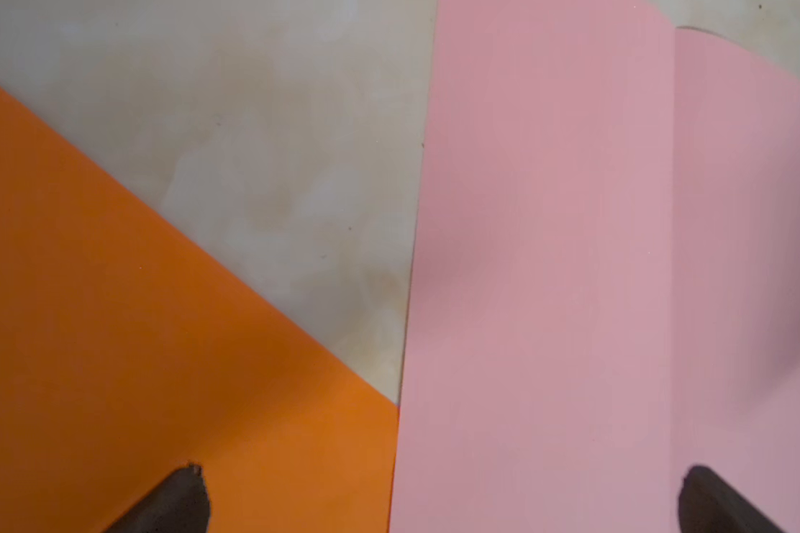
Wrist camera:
From where the fingers are now, what move reaches the orange sheet at x=12, y=349? Give all three directions. Use inches.
Answer:
3.4 to the left, 0.9 up and 0.6 forward
What's the forward offset of the pink paper at x=621, y=298 from the fingertips along the tool axis (inches)? Just the number.
Answer:
3.0
Need the left-right offset of the pink paper at x=621, y=298 wrt the fingertips. Use inches.
Answer:
2.4 to the right
